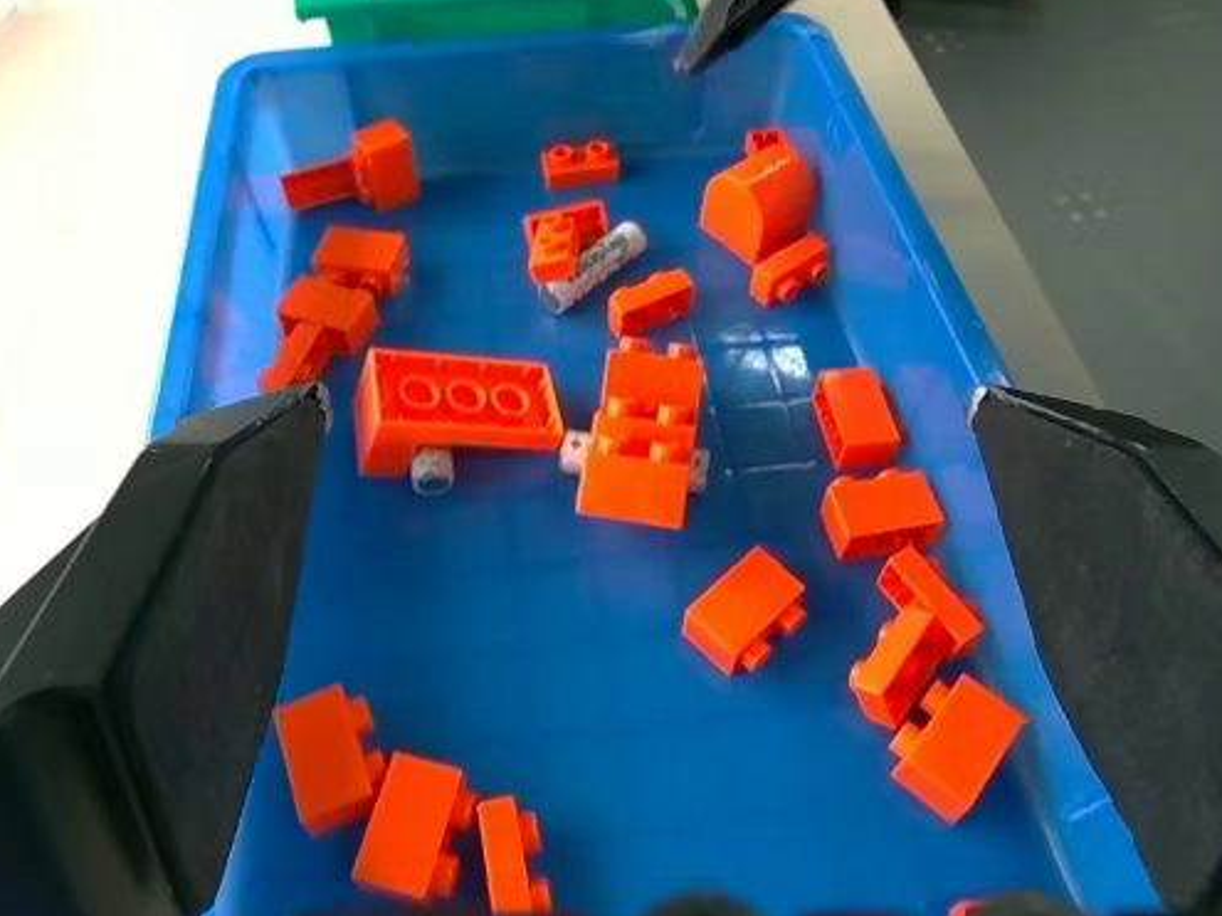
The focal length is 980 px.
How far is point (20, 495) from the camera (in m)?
0.318
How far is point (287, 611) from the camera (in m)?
0.088
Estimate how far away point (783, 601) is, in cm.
26.5
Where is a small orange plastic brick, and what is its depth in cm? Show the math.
Location: (425, 801)
Edges: (371, 815), (449, 839)
Size in pixels = √((449 − 371)² + (839 − 815)²) = 82 px
Actual size ≈ 1.9 cm
Depth = focal length × actual size ÷ size in pixels = 980 × 1.9 ÷ 82 = 22.7 cm
